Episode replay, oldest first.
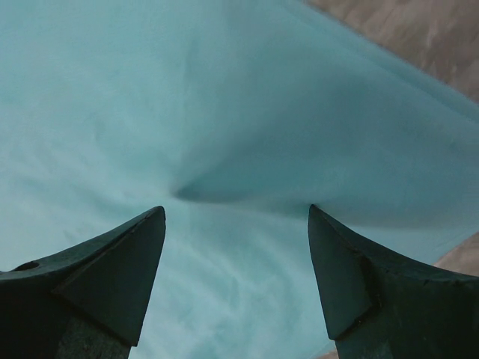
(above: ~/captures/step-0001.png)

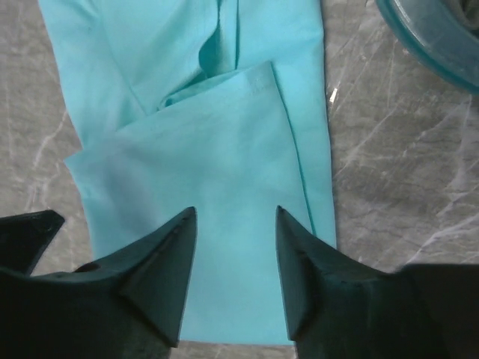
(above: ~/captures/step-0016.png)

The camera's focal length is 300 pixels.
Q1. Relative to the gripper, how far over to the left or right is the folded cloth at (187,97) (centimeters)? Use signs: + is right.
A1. -3.8

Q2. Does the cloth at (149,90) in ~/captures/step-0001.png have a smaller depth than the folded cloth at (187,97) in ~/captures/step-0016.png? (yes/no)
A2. Yes.

